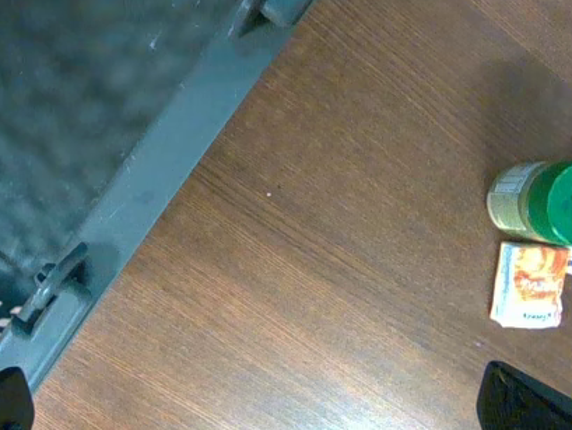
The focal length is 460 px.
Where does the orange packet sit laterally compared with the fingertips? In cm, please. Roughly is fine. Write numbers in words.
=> Twenty-four centimetres right.
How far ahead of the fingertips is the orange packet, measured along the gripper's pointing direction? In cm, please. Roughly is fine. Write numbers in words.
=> Twenty-eight centimetres.
